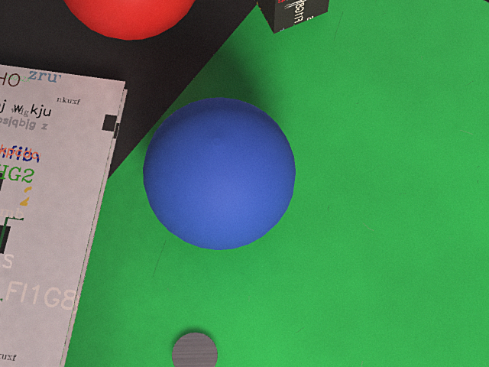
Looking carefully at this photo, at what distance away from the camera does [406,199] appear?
1.357 ft

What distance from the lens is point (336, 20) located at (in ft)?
1.478

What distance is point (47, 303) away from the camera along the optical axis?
15.19 inches

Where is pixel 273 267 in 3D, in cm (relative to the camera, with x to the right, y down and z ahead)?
(1.3, 3.9, 40.1)

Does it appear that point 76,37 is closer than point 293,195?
No

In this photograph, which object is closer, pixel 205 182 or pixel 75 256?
pixel 205 182

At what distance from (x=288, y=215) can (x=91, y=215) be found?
0.092m

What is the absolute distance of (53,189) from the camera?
0.406m

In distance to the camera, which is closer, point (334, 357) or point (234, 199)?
point (234, 199)

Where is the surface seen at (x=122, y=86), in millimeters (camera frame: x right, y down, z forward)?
(-59, -47, 426)

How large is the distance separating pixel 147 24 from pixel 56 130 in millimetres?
67

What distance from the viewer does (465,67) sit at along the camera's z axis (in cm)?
44.0

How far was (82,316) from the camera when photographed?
0.393 meters

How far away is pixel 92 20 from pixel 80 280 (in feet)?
0.398

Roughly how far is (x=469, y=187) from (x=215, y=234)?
0.133 meters

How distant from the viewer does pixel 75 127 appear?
418 mm

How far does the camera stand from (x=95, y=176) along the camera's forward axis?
40.8 centimetres
